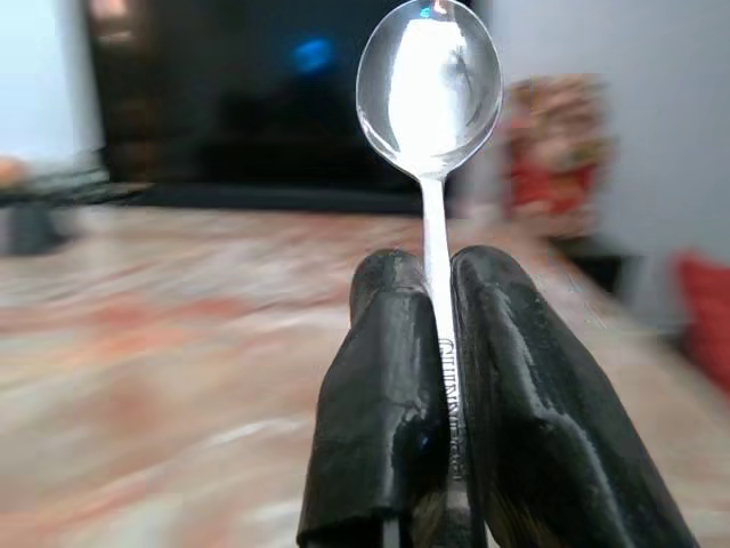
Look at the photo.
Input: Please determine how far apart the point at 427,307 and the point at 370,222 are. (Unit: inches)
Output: Approximately 31.1 in.
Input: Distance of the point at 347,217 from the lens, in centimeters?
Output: It's roughly 87.5 cm from the lens.
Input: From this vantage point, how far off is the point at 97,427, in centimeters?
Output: 29.1 cm, roughly.
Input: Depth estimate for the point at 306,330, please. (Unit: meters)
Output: Depth: 0.414 m.
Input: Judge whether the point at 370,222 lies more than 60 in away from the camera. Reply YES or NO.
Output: NO
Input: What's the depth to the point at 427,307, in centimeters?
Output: Roughly 7.4 cm.
